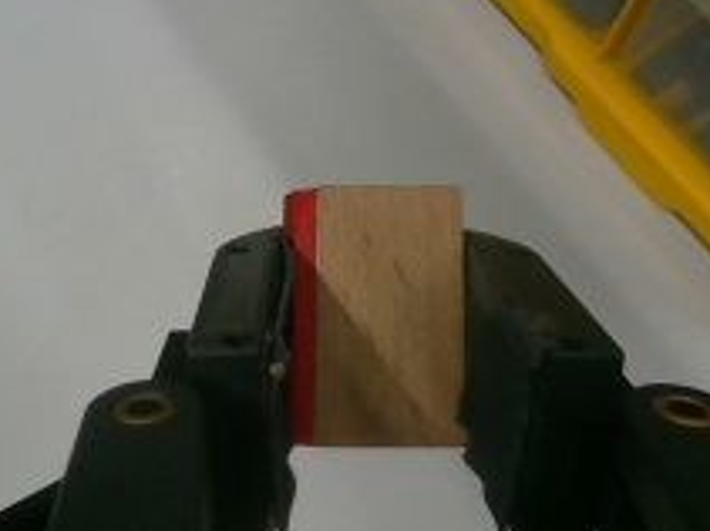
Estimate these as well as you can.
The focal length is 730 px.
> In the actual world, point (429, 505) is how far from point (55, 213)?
0.191 meters
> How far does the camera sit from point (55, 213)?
0.301 meters
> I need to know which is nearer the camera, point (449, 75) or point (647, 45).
Point (647, 45)
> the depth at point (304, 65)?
0.324 meters
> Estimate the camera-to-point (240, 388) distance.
0.075 meters
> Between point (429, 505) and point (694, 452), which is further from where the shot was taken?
Point (429, 505)
